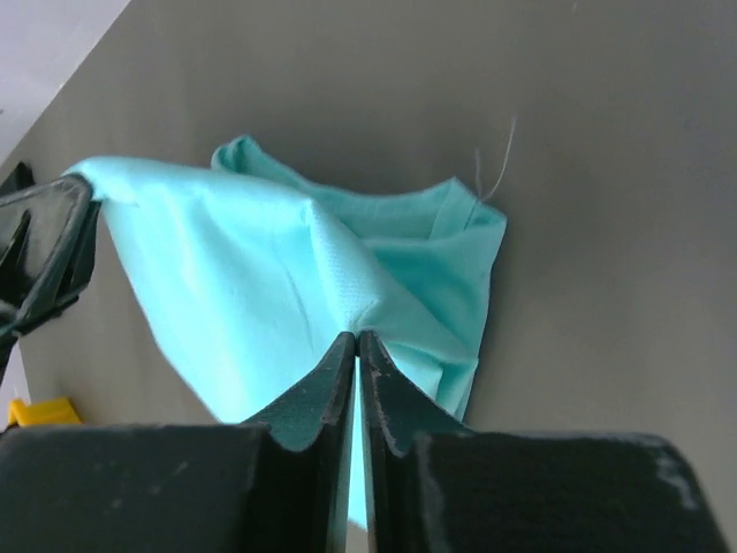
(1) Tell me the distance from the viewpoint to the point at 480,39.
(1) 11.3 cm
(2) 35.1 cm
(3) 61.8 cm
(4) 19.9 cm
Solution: 4
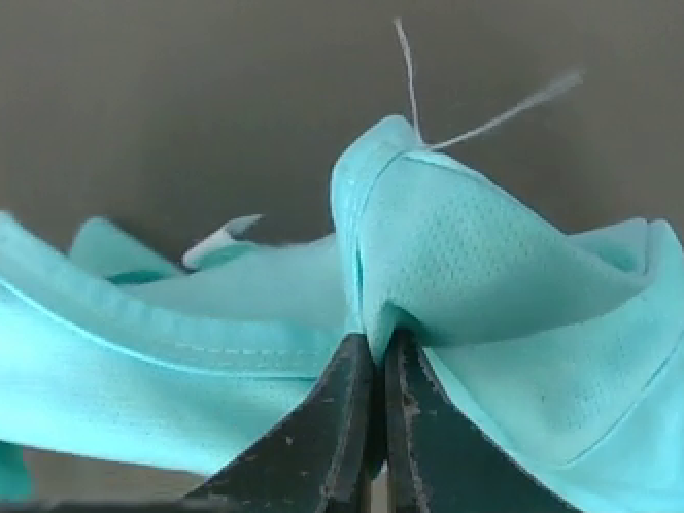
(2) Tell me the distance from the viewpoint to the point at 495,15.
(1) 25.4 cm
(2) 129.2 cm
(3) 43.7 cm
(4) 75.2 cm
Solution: 3
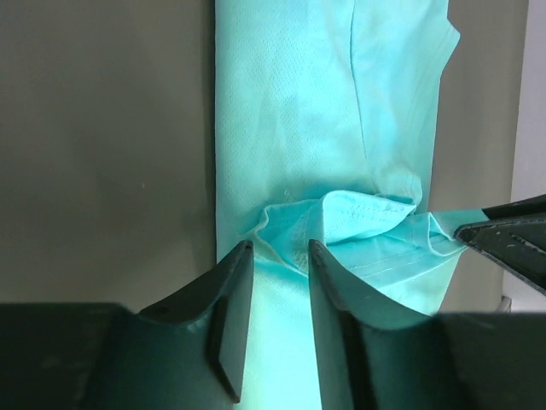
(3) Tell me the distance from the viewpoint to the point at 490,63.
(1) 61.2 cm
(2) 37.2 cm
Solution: 2
